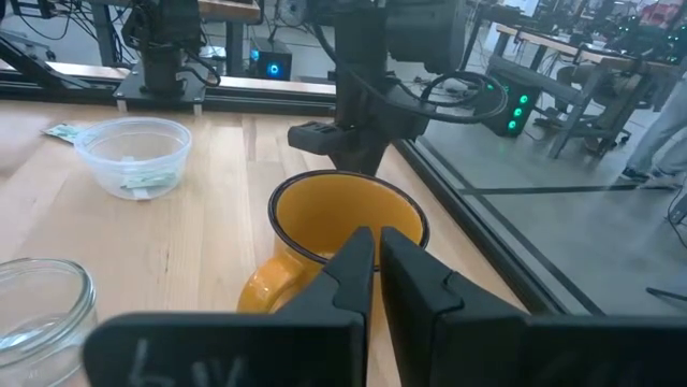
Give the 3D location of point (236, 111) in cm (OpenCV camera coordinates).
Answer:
(-17.5, -13.5, 57.5)

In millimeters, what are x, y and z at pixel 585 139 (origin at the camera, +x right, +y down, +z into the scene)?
(2303, -510, 3282)

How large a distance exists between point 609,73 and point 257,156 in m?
3.393

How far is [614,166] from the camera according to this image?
307.8cm

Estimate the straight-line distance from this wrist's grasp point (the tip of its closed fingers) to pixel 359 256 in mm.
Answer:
25

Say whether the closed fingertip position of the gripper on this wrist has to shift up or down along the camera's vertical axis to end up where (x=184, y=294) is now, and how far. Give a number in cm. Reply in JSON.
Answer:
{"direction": "down", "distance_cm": 6.0}

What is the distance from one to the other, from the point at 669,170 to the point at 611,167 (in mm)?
379

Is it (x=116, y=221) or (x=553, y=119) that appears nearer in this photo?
(x=116, y=221)

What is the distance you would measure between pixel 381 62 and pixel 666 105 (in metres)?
3.433

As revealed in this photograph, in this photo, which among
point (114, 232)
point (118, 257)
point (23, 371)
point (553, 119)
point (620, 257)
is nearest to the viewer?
point (23, 371)

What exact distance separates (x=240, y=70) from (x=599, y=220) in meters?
2.535

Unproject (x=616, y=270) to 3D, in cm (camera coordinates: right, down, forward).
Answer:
(146.4, 41.3, 184.7)

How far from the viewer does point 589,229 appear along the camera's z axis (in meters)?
2.139

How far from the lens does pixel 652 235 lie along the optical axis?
7.243 ft

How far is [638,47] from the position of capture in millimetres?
2721

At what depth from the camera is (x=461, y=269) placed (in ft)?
1.153

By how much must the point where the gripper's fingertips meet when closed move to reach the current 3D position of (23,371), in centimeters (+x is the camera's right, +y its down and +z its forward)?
(-17.9, 7.5, 7.4)

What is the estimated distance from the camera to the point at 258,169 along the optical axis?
0.443m

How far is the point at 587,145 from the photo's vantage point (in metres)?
3.327

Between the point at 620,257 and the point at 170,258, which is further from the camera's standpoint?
the point at 620,257

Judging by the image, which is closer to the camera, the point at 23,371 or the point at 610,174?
the point at 23,371

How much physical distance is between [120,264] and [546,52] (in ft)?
12.827

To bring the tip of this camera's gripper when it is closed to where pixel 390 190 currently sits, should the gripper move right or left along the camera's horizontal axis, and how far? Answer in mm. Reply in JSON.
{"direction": "right", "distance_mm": 27}

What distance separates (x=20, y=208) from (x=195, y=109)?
271 mm

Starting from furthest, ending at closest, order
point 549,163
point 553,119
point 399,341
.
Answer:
point 553,119
point 549,163
point 399,341

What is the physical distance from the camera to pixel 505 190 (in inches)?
93.05

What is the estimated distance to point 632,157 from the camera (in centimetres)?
288.3
